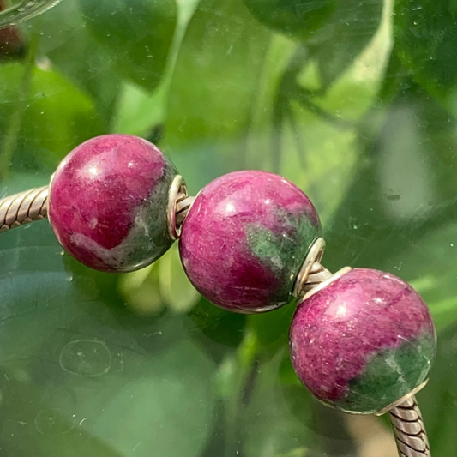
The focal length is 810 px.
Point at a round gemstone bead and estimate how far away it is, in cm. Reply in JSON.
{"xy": [362, 340], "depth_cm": 7.1}
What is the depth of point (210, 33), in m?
0.099
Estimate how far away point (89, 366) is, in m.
0.090
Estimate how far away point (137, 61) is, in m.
0.099
